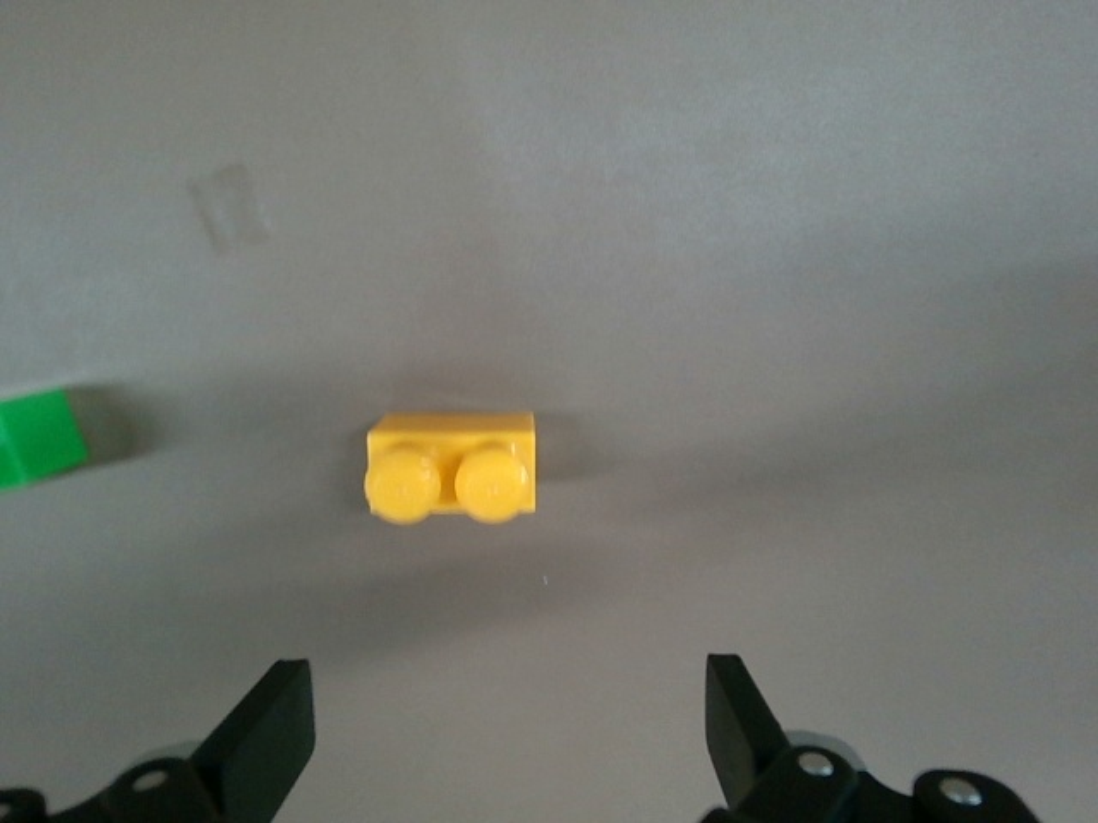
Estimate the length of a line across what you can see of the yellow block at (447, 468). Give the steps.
Real size ≈ 6.0 cm
Opposite edges: (368, 468), (534, 468)
Size in pixels = 534 − 368 = 166 px
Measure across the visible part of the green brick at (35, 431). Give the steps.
Real size ≈ 3.0 cm
Opposite edges: (28, 397), (45, 476)
Size in pixels = √((45 − 28)² + (476 − 397)²) = 81 px
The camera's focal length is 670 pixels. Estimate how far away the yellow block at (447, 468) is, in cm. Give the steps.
Depth = focal length × real size / size in pixels = 670 × 6.0 / 166 = 24.2 cm
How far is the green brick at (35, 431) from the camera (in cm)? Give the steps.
Depth = focal length × real size / size in pixels = 670 × 3.0 / 81 = 24.8 cm
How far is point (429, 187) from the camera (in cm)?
26.3
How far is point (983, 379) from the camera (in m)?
0.299
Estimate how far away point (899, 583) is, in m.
0.316
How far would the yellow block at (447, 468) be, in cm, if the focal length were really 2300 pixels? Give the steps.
Depth = focal length × real size / size in pixels = 2300 × 6.0 / 166 = 83.1 cm
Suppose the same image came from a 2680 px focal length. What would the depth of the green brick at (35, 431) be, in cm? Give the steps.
Depth = focal length × real size / size in pixels = 2680 × 3.0 / 81 = 99.3 cm
